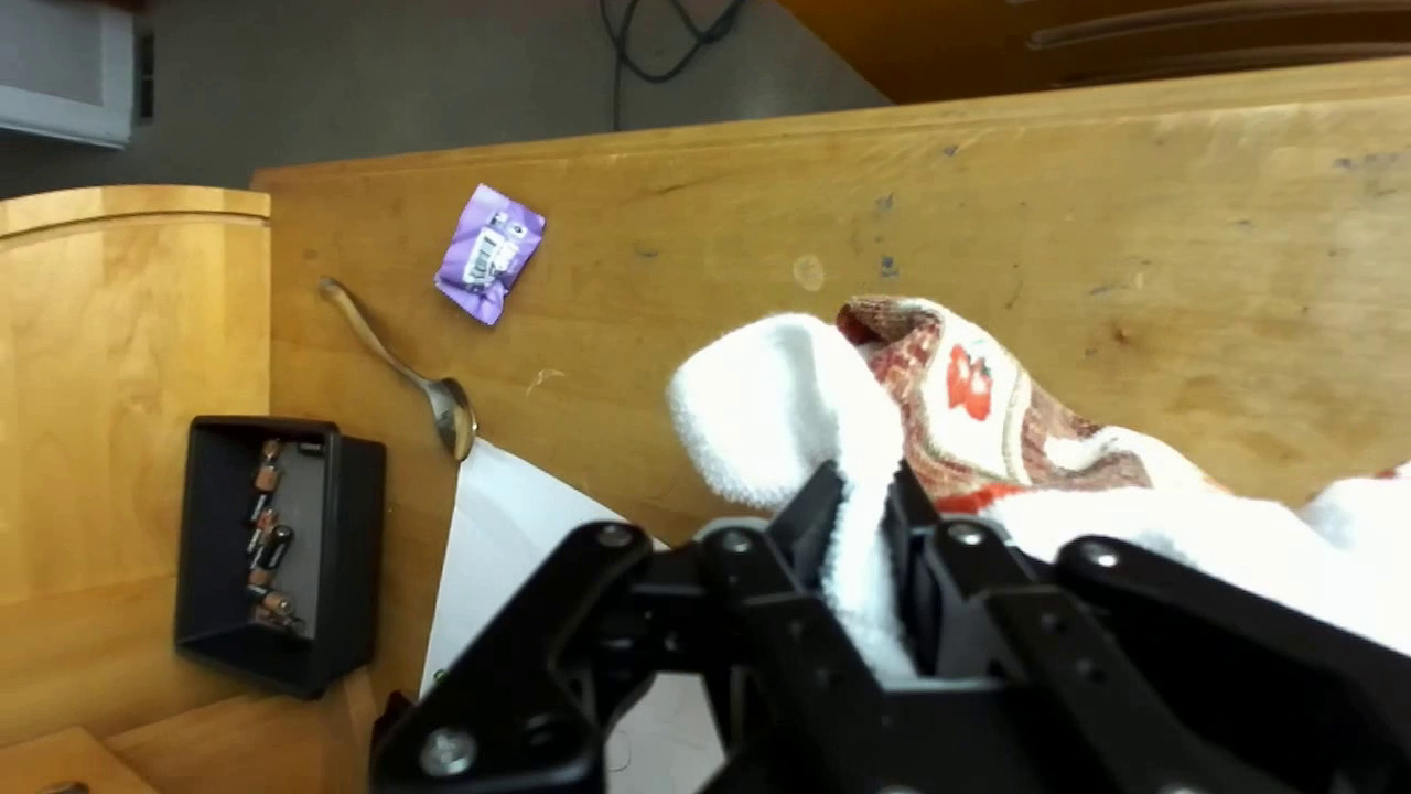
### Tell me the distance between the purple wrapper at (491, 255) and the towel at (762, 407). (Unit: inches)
12.7 in

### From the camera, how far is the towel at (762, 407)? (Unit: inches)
6.6 in

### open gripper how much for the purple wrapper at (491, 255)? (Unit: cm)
4.2 cm

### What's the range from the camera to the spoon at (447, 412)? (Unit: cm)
48.9 cm

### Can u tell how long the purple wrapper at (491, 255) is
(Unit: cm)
7.0 cm

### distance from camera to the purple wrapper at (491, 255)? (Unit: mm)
449 mm

